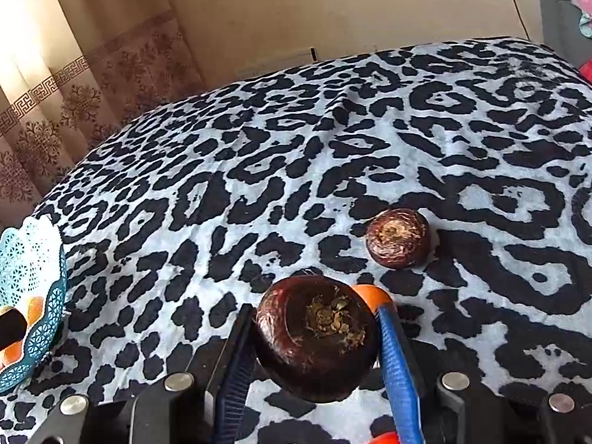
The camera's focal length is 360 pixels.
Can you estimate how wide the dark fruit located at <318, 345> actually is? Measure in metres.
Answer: 0.041 metres
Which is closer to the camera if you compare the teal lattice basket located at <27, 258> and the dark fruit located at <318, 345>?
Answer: The dark fruit
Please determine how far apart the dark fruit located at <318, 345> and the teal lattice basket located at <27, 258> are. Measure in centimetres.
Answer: 40.3 centimetres
